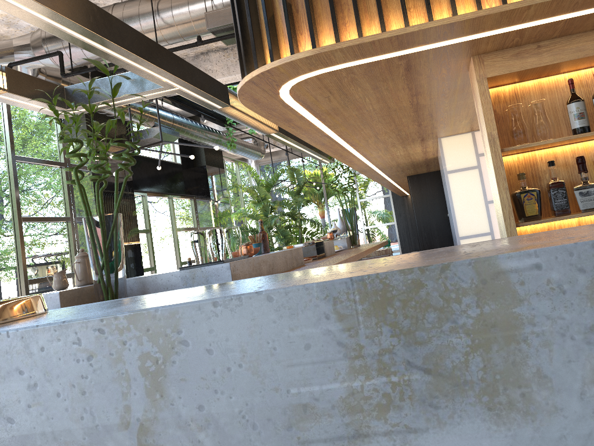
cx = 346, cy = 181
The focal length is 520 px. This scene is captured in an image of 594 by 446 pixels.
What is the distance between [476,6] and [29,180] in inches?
272

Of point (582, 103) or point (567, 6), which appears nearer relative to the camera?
point (567, 6)

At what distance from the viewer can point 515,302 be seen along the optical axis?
593 millimetres

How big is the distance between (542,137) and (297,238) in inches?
400

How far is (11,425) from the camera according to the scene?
694mm

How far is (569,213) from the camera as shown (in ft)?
8.39

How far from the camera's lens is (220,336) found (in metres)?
0.65

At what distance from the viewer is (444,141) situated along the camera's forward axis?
5081mm

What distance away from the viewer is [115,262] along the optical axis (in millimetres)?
2778

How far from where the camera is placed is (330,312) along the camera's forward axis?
0.63 m

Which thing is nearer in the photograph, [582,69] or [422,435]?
[422,435]

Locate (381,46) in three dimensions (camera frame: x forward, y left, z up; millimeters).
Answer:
(2249, -156, 589)

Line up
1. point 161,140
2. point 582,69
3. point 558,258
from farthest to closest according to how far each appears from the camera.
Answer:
point 161,140, point 582,69, point 558,258

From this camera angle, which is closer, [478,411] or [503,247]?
[478,411]

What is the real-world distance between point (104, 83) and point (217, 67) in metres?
5.12

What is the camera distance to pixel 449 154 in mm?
5065

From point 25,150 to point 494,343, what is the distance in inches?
311

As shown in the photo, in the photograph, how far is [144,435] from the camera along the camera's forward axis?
660mm

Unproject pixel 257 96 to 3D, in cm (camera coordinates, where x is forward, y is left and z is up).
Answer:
(267, 46, 44)

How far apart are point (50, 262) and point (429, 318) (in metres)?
7.77

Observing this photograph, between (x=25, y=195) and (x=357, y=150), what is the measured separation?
4785 mm

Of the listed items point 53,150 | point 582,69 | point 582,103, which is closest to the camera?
point 582,103

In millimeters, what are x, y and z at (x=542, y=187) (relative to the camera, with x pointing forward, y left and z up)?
(2733, -1040, -32)
